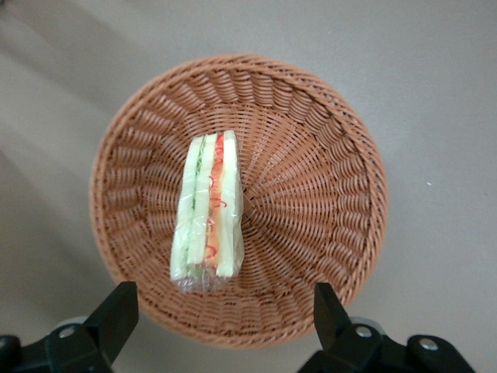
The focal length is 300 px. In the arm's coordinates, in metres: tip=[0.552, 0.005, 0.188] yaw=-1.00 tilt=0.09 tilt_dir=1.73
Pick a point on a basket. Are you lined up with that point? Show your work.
Basket: pixel (326, 155)
Spot straight below the gripper: (251, 218)
Offset right in the picture ≈ 0.080 m
Offset up in the picture ≈ 0.067 m
Picture right, in the arm's axes = (cos(yaw), sin(yaw)) = (cos(-1.00), sin(-1.00)) = (0.540, -0.841)
Picture up, in the arm's axes = (-sin(yaw), cos(yaw)) = (0.841, 0.540)
Move = offset right × picture right + offset up × picture up = 0.080 × (0.540, -0.841) + 0.067 × (0.841, 0.540) = (0.100, -0.031) m
Goal = tip + move = (0.552, 0.005) + (0.100, -0.031) = (0.652, -0.026) m
Distance to move = √(0.100² + (-0.031)²) = 0.105 m
Lined up (within 0.02 m)? 0.105 ≥ 0.02, so no
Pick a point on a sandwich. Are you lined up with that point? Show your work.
Sandwich: pixel (208, 214)
Spot straight below the gripper: (251, 218)
Offset right in the picture ≈ -0.029 m
Offset up in the picture ≈ 0.021 m
Picture right, in the arm's axes = (cos(yaw), sin(yaw)) = (cos(-1.00), sin(-1.00)) = (0.540, -0.841)
Picture up, in the arm's axes = (-sin(yaw), cos(yaw)) = (0.841, 0.540)
Move = offset right × picture right + offset up × picture up = -0.029 × (0.540, -0.841) + 0.021 × (0.841, 0.540) = (0.002, 0.036) m
Goal = tip + move = (0.552, 0.005) + (0.002, 0.036) = (0.554, 0.041) m
Distance to move = √(0.002² + 0.036²) = 0.036 m
Lined up (within 0.02 m)? 0.036 ≥ 0.02, so no
